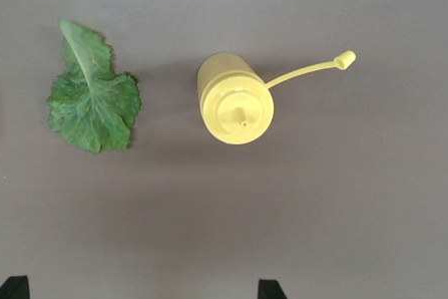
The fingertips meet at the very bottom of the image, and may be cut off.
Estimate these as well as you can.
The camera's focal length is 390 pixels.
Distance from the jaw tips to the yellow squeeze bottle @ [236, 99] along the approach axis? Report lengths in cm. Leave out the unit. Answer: 16.8
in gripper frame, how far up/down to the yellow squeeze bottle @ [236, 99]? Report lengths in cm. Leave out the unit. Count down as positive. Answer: -7.9
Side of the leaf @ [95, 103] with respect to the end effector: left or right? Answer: left
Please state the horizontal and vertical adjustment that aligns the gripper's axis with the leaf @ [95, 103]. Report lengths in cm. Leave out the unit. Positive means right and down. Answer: -8.2, -7.5
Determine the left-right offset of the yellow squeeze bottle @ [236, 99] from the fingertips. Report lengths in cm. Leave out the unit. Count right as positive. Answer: +6.5
